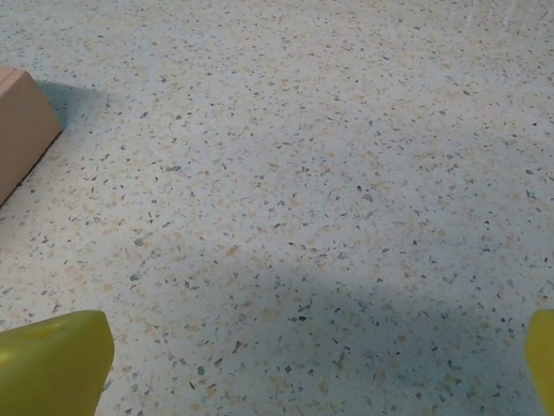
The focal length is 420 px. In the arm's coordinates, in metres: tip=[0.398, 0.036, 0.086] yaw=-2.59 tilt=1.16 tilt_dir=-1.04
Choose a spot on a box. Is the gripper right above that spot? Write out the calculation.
Box: at (14, 124)
Spot straight below the gripper: (307, 407)
Error right in the image ≈ -0.141 m
Error up in the image ≈ 0.114 m
Image right, in the arm's axes = (cos(yaw), sin(yaw)) = (cos(-2.59), sin(-2.59)) = (-0.852, -0.524)
Image up, in the arm's axes = (-sin(yaw), cos(yaw)) = (0.524, -0.852)
Move = error right · image right + error up · image up = -0.141 · (-0.852, -0.524) + 0.114 · (0.524, -0.852) = (0.180, -0.023) m
Target = tip + move = (0.398, 0.036) + (0.180, -0.023) = (0.578, 0.013) m
Length of the move = √(0.180² + (-0.023)²) = 0.181 m
Lined up (within 0.02 m)? 0.181 ≥ 0.02, so no
